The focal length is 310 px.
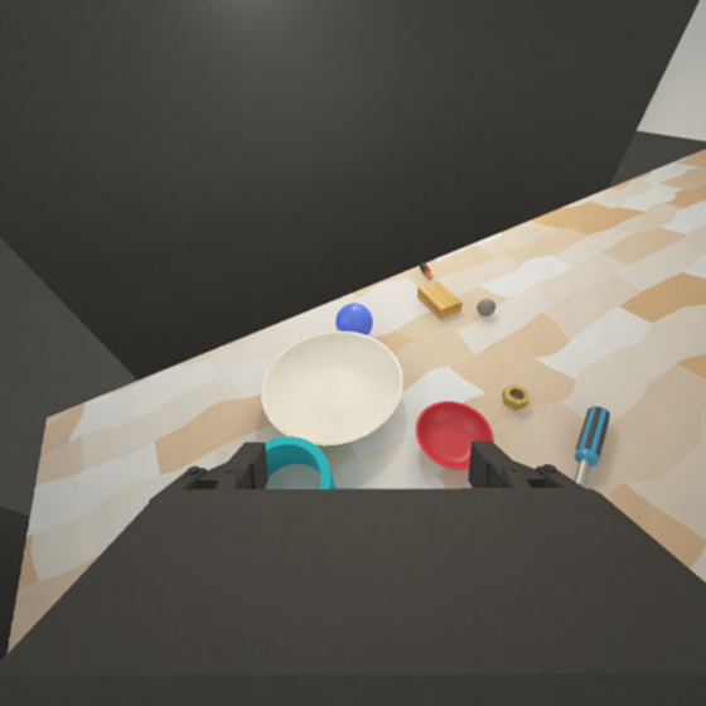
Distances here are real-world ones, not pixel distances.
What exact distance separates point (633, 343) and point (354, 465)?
1.365ft

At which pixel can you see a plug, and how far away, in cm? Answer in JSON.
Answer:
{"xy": [426, 271], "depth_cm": 56.6}

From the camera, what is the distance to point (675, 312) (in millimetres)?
460

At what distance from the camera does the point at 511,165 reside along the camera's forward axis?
99.9 cm

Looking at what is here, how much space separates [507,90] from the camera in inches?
32.53

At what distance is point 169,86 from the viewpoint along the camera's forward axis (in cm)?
51.5

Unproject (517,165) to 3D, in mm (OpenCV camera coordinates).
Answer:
(538, -612, 1012)

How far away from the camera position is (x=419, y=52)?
66.7 centimetres

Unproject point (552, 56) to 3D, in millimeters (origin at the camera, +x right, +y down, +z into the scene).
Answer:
(536, -796, 831)

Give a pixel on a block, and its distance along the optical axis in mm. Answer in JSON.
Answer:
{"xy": [439, 300], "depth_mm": 490}

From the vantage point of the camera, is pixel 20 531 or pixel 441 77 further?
pixel 441 77

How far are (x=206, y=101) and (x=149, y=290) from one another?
39.1 centimetres

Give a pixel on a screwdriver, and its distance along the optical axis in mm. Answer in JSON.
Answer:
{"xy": [590, 441], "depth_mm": 317}

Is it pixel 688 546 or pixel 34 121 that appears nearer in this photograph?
pixel 688 546

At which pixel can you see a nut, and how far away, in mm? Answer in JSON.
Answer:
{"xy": [515, 392], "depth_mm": 382}

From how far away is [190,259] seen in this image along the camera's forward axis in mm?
696

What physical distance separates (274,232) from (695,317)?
0.789m

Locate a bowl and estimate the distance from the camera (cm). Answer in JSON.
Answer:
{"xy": [450, 433], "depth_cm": 35.4}

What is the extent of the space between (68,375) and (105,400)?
4.881 ft

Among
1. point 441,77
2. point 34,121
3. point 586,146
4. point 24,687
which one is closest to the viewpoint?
point 24,687

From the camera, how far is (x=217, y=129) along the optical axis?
22.81 inches

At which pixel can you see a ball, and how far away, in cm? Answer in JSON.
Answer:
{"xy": [354, 319], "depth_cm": 43.2}

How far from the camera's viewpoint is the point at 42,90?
0.454 metres
